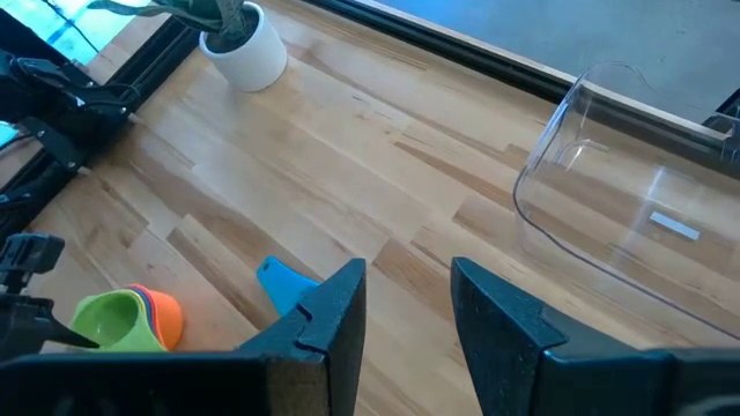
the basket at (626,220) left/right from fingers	236 mm to the right
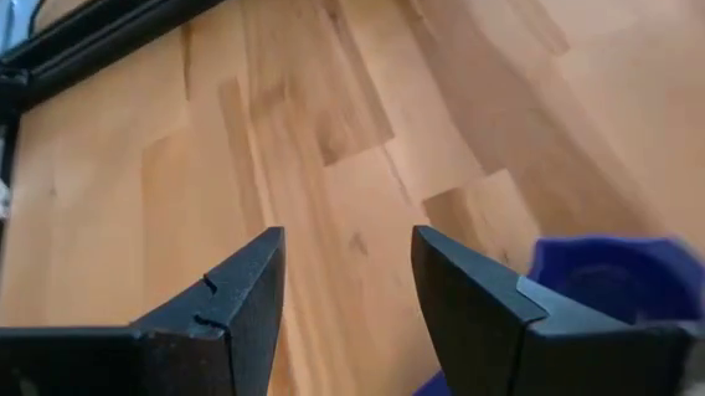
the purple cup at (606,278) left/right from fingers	104 mm to the right
